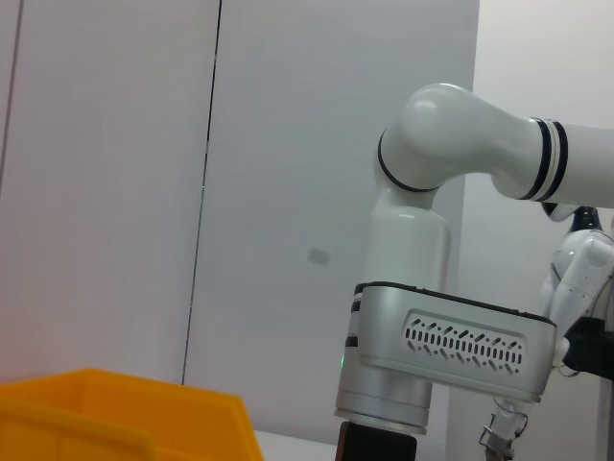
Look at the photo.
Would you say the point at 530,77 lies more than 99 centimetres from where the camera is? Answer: yes
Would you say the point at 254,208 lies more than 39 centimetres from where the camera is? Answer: yes
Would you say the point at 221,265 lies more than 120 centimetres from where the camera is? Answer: no
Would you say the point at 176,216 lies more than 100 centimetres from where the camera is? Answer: no
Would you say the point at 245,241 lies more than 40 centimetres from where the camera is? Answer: yes
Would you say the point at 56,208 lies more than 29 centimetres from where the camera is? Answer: yes
